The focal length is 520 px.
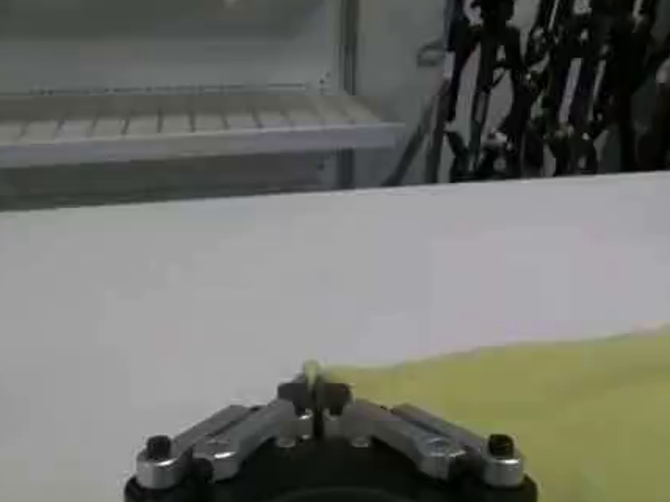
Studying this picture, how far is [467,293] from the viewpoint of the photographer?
326mm

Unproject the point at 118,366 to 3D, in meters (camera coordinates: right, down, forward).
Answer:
(-0.106, 0.057, 0.242)

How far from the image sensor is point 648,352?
0.910 ft

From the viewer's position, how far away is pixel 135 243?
0.355 metres

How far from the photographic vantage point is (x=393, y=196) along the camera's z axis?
458 millimetres

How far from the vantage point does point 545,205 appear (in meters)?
0.458

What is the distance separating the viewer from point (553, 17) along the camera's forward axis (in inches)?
36.83

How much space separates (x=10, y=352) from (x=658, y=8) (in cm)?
159.9

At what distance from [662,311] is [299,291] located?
21.2 cm

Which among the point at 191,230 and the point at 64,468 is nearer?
the point at 64,468

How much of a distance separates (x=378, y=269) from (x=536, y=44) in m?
0.807

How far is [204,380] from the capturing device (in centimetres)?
23.8

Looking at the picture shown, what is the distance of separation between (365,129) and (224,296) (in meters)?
0.646

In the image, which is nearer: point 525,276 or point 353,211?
point 525,276

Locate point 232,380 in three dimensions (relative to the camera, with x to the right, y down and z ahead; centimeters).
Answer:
(-4.9, 6.1, 24.0)

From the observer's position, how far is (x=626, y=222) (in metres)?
0.437

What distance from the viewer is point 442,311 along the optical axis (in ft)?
0.998

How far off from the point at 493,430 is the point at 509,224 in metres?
0.231

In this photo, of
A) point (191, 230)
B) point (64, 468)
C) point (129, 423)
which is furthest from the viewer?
point (191, 230)

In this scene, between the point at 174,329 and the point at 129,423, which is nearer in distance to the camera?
the point at 129,423

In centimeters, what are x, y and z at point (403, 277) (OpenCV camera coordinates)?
(4.3, 1.7, 33.6)

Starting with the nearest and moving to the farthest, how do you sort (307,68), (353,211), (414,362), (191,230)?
(414,362) → (191,230) → (353,211) → (307,68)

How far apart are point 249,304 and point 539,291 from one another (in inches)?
7.00
